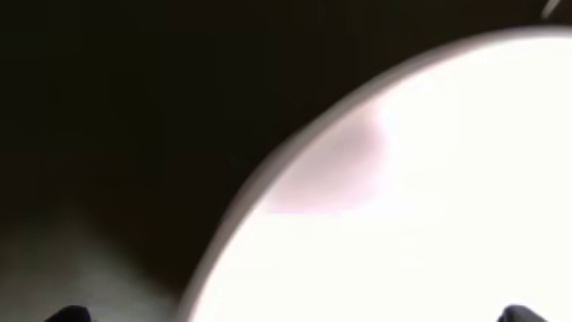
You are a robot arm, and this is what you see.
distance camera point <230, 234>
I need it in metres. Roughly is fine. I'd estimate 0.13 m.
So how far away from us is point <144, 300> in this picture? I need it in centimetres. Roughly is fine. 12 cm from the camera.
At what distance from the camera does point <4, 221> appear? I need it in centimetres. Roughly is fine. That's 11 cm.
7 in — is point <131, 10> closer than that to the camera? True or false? true
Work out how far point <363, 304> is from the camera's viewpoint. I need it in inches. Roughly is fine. Maybe 5 in.
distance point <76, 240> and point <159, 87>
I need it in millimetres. ~34 mm
